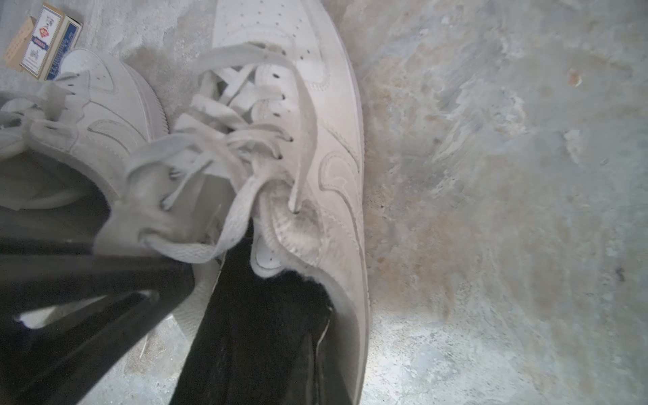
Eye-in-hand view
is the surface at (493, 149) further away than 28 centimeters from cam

no

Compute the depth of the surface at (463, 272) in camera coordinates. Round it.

16 centimeters

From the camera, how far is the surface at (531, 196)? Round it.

16 centimeters

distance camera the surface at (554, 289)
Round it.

15 centimeters

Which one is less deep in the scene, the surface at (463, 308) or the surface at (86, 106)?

the surface at (463, 308)

